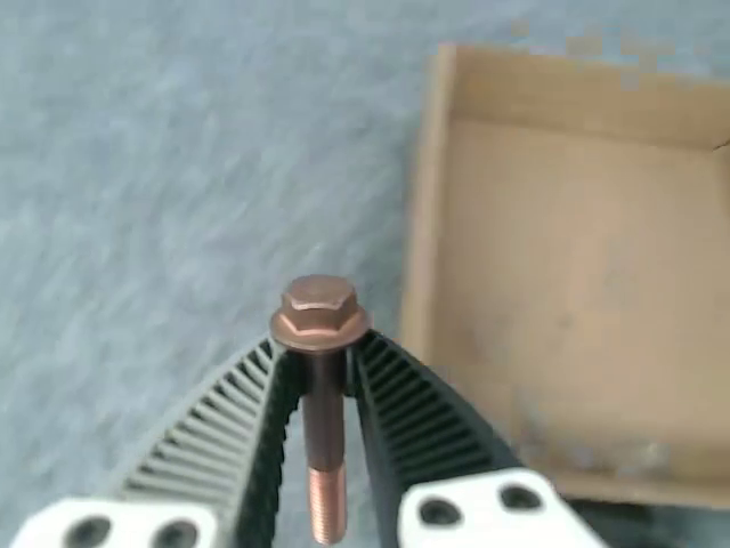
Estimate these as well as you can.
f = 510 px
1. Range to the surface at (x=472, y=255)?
20.4 cm.
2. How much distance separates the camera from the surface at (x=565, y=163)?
21.5 cm.
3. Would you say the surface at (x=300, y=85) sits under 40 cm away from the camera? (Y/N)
Y.
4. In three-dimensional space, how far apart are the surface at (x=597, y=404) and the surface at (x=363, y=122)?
14.3 cm.
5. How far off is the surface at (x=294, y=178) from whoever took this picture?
20.8 cm.
